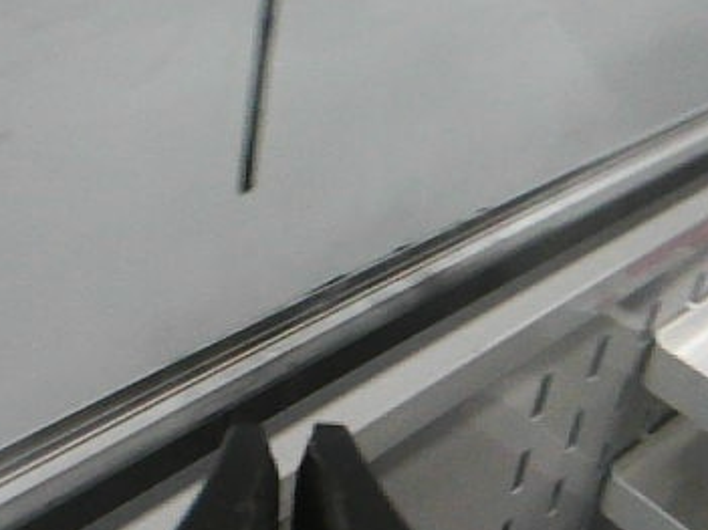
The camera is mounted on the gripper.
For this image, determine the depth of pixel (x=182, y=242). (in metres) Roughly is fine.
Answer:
Approximately 0.21 m.
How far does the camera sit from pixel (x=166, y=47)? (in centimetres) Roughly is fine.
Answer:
Approximately 18 cm.
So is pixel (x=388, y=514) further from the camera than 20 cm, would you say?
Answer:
No.
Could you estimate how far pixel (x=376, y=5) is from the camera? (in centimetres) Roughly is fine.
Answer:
Approximately 22 cm.
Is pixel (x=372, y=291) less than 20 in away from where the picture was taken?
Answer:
Yes.
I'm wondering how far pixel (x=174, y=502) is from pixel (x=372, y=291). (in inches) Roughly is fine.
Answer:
Approximately 3 in.
